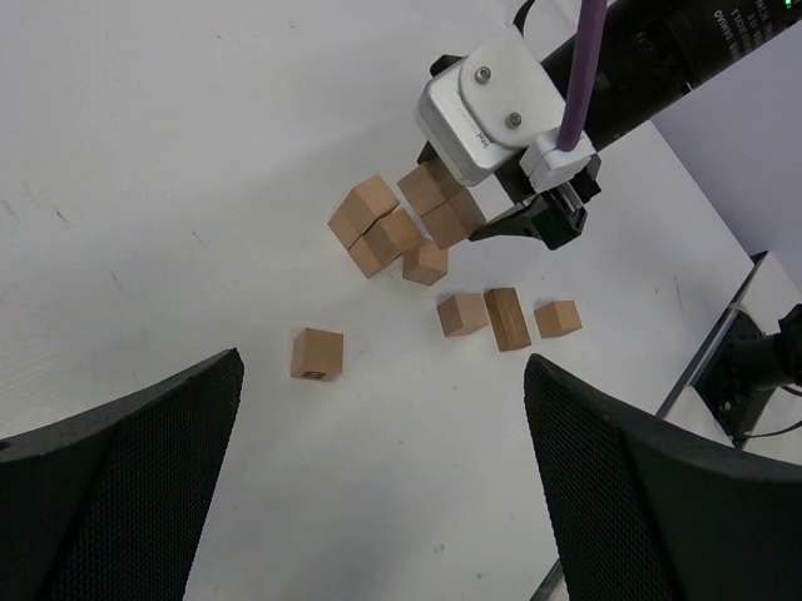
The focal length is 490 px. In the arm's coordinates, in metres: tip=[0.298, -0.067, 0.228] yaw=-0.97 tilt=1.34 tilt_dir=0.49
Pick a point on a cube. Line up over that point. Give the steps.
Cube: at (316, 347)
Going straight down, the gripper lands at: (248, 452)
Error right in the picture: about 0.033 m
Error up in the picture: about 0.072 m
Picture right, in the arm's axes = (cos(yaw), sin(yaw)) = (cos(-0.97), sin(-0.97)) = (0.565, -0.825)
Picture up, in the arm's axes = (-sin(yaw), cos(yaw)) = (0.825, 0.565)
Move = error right * picture right + error up * picture up = 0.033 * (0.565, -0.825) + 0.072 * (0.825, 0.565) = (0.078, 0.013) m
Goal = tip + move = (0.298, -0.067) + (0.078, 0.013) = (0.376, -0.054) m
Distance to move = sqrt(0.078^2 + 0.013^2) = 0.079 m
Lined up already (within 0.02 m)? 0.079 >= 0.02, so no
